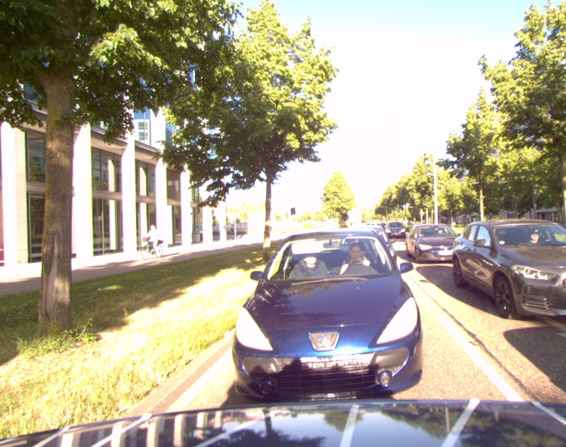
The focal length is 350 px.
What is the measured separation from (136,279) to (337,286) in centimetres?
917

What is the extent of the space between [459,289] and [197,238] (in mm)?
33332

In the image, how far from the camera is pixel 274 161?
14.5 meters

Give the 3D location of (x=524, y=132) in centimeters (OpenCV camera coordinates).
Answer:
(1049, -396, 1333)

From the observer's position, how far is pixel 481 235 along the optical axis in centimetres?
608

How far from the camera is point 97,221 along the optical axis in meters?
25.3

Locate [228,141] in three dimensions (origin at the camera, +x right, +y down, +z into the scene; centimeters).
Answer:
(-163, -275, 1234)

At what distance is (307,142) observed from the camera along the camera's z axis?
523 inches

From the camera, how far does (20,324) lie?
7410mm

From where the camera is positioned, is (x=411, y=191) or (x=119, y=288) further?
(x=411, y=191)

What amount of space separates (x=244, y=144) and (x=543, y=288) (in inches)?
463

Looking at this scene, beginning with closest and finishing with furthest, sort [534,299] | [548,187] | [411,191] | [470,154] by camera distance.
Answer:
[534,299]
[470,154]
[548,187]
[411,191]

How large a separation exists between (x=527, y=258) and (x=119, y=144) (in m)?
7.98

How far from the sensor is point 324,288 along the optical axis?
15.1ft

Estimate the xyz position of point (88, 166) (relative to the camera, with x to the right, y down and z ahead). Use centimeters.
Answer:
(-997, -304, 2152)

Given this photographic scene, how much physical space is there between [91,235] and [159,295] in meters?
14.2

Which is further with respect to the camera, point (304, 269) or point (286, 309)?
point (304, 269)

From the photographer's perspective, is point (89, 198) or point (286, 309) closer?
point (286, 309)

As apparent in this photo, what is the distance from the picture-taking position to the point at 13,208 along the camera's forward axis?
1752cm

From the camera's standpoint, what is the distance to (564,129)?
11.3m

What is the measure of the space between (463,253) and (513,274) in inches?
96.0

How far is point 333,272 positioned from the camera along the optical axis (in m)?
5.74

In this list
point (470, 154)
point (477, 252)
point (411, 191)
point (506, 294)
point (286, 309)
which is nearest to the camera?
point (286, 309)
